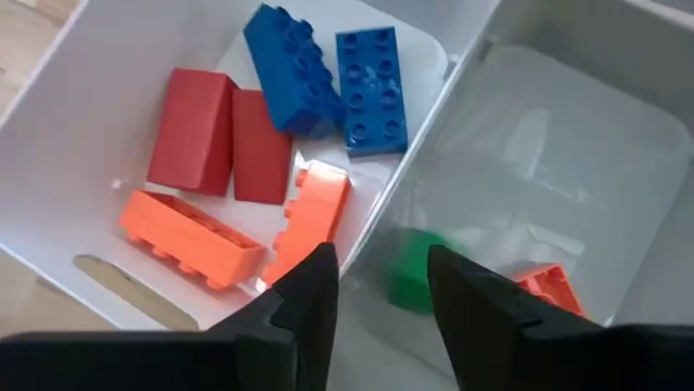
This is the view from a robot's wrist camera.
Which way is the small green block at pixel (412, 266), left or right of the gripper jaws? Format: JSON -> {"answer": "right"}
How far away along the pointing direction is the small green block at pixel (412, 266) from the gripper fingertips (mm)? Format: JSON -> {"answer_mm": 57}
